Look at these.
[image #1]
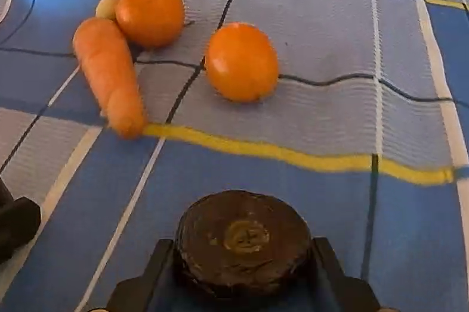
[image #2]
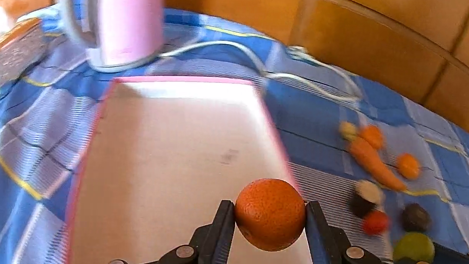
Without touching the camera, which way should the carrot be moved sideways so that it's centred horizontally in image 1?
right
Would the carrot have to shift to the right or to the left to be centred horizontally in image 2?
left
